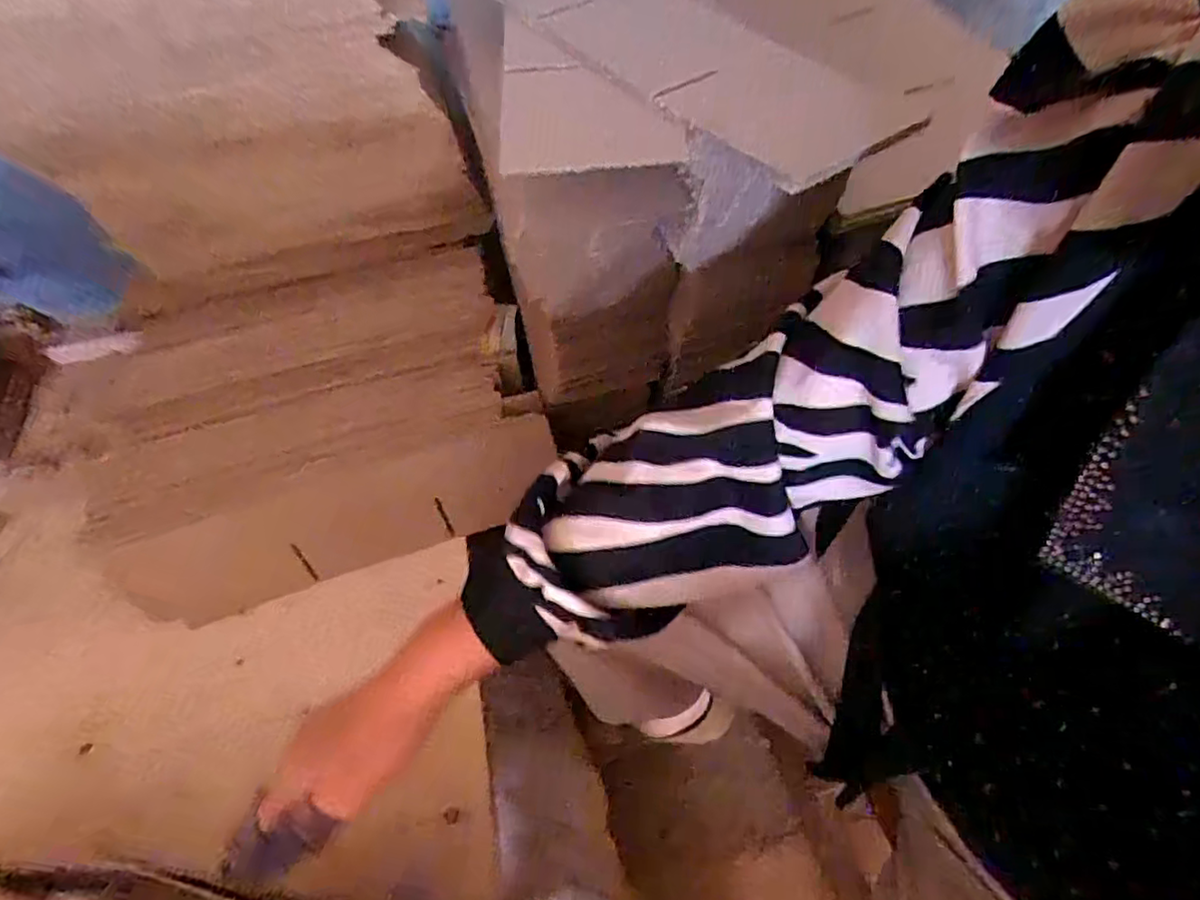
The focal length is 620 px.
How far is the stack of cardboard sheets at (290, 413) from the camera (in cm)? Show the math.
Edge pixels: (104, 572), (543, 422)
Physical span ≈ 45.7 cm
Span in pixels = √((543 - 104)² + (572 - 422)²) = 464 px
Distance from the camera = focal length × physical span / span in pixels = 620 × 45.7 / 464 = 61.1 cm
